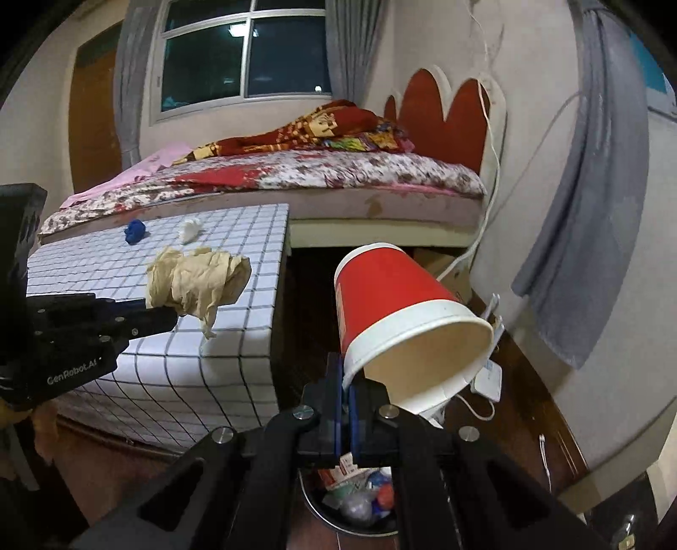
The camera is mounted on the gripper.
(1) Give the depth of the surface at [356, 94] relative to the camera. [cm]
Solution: The surface at [356, 94] lies at roughly 166.1 cm from the camera.
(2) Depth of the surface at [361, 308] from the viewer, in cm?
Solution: The surface at [361, 308] lies at roughly 11.4 cm from the camera.
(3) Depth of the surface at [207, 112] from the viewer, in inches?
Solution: Measured from the camera, the surface at [207, 112] is 62.1 in away.
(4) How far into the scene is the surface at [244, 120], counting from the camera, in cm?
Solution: The surface at [244, 120] lies at roughly 169.3 cm from the camera.
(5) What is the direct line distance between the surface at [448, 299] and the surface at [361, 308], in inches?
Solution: The straight-line distance between the surface at [448, 299] and the surface at [361, 308] is 1.5 in.
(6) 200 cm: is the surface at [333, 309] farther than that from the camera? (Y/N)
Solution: N
